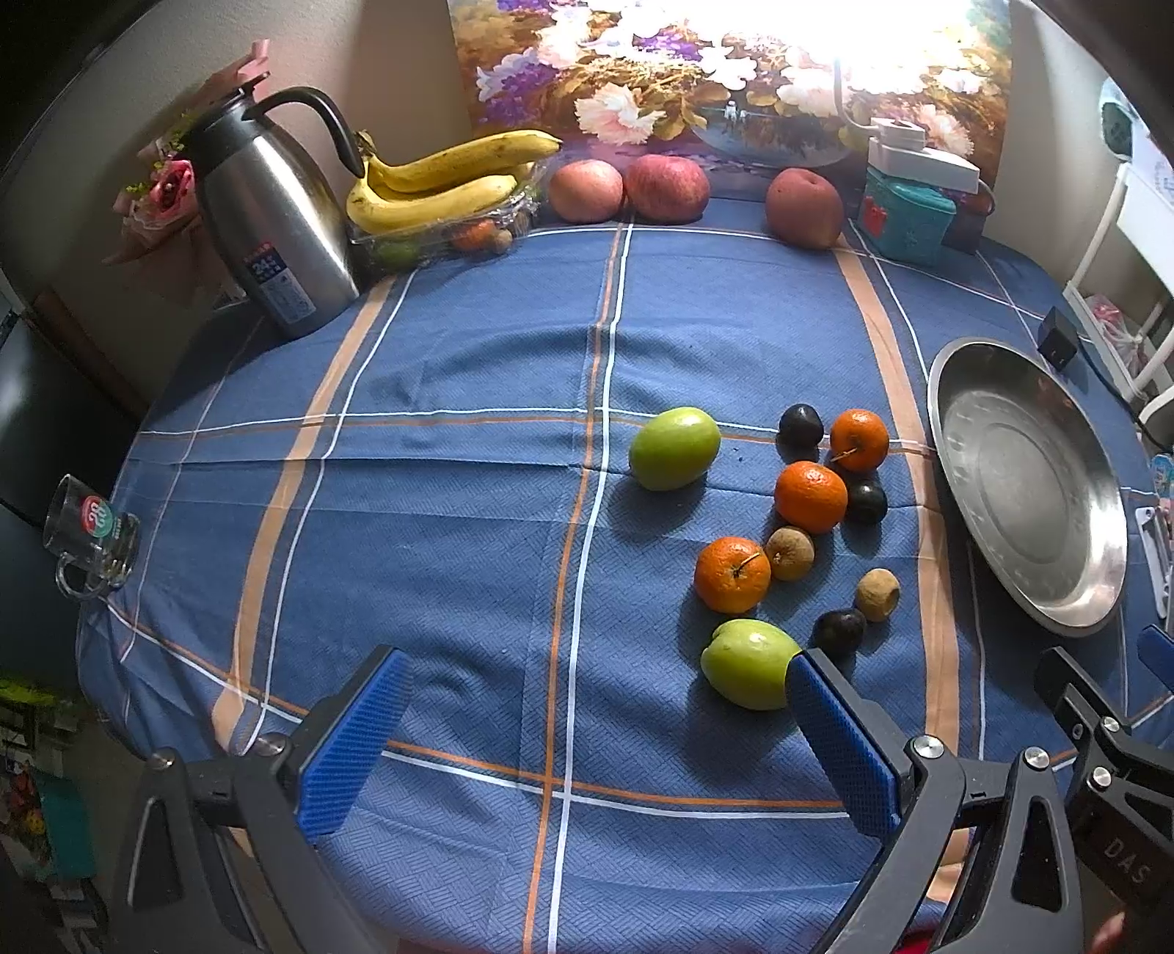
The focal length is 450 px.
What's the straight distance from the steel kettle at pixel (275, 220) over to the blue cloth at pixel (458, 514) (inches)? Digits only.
12.9
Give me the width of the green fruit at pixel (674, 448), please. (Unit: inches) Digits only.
2.0
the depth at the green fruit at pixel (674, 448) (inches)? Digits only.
8.8
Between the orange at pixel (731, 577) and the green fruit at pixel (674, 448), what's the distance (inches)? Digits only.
2.8
